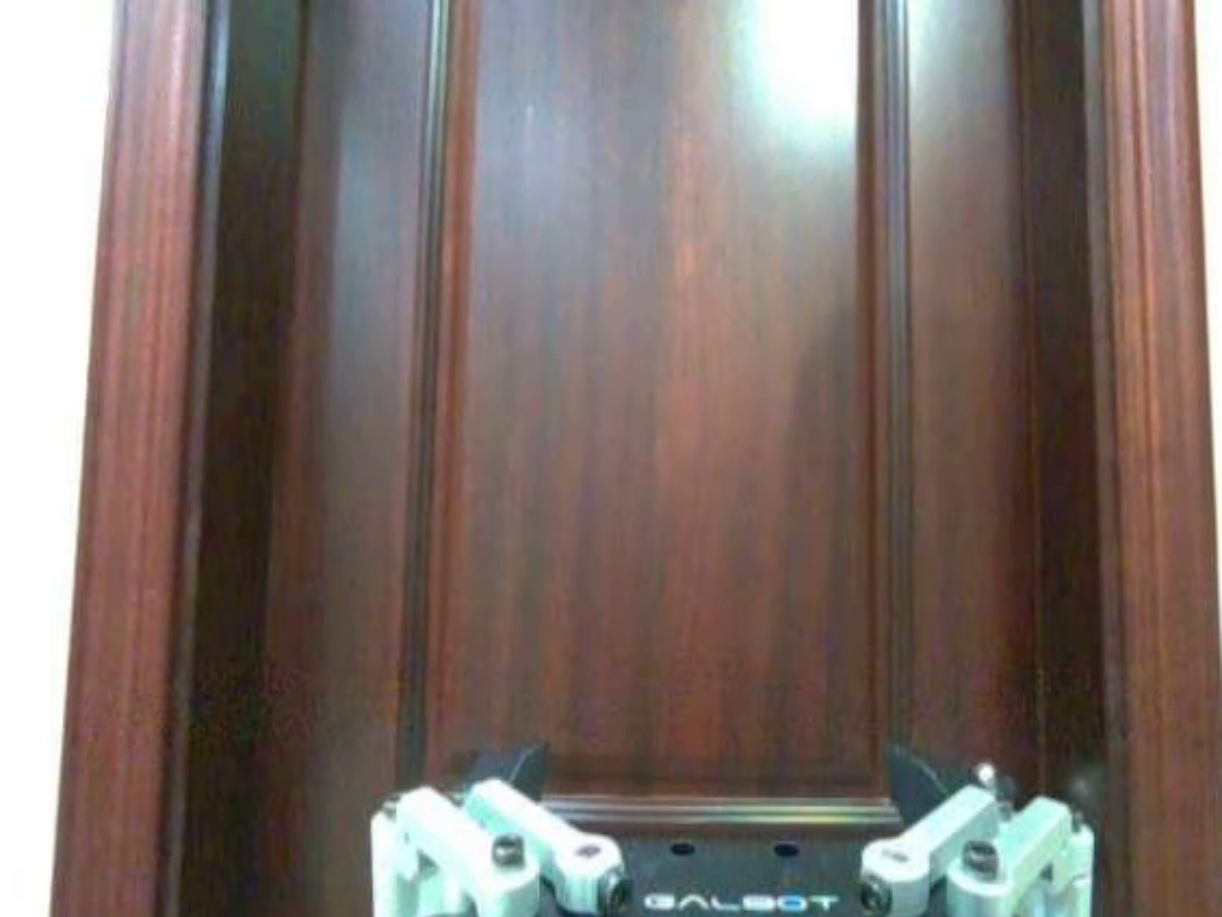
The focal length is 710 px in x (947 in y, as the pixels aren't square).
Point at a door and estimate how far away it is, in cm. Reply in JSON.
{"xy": [653, 434], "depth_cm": 62.2}
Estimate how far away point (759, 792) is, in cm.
59.6
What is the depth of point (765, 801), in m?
0.595
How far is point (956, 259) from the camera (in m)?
0.636
